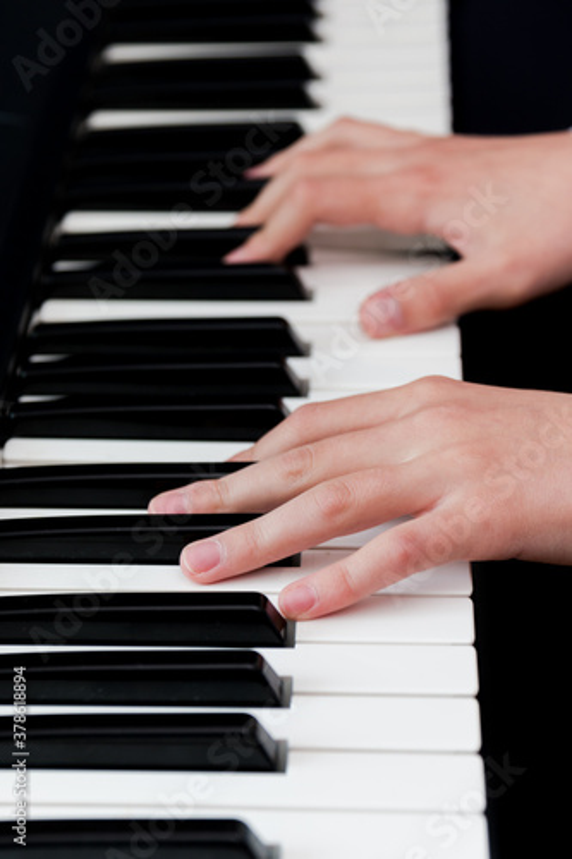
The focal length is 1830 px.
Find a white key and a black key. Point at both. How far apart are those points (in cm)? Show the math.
White key: pixel (344, 722), depth ≈ 46.5 cm
Black key: pixel (160, 380), depth ≈ 57.3 cm
Gap across the image ≈ 10.5 cm
Depth gap = 57.3 - 46.5 = 10.8 cm
Straight-line distance = sqrt(gap across the image^2 + depth gap^2) = sqrt(10.5^2 + 10.8^2) = 15.1 cm
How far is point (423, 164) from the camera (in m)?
0.647
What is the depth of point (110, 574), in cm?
50.9
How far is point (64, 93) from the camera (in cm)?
69.0
